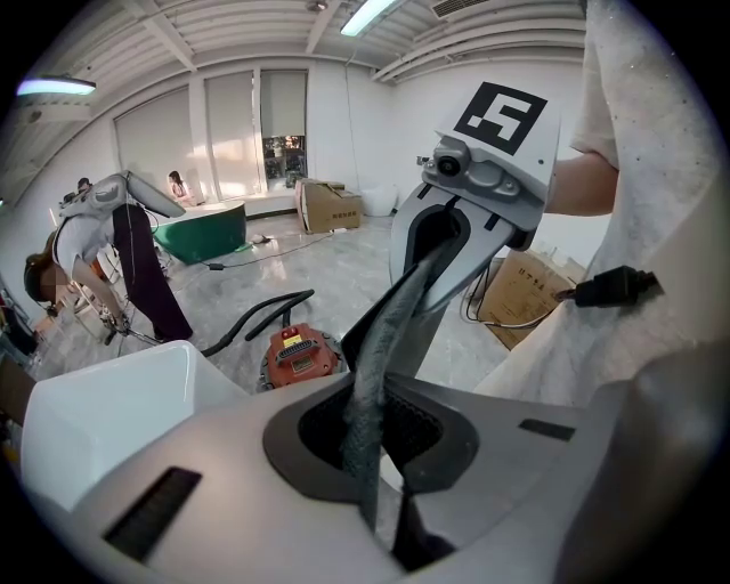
### Straight-line distance, the surface at x=234, y=199 to the vacuum cleaner at pixel x=300, y=351?
Straight line: 3.17 m.

### What's nearer the camera in this picture, the vacuum cleaner at pixel x=300, y=351 or the surface at x=372, y=253?
The vacuum cleaner at pixel x=300, y=351, I think.

### So is the surface at x=234, y=199 further from the camera than 1.8 m, would you say?
Yes

### In this photo, does the surface at x=505, y=315 lie less than 2 m from the point the shot was taken from?
Yes

### The surface at x=275, y=227 from the surface at x=353, y=267, distance?
Somewhere around 1.53 m.

### The surface at x=275, y=227 is how far from the camera?
Looks like 2.31 m.

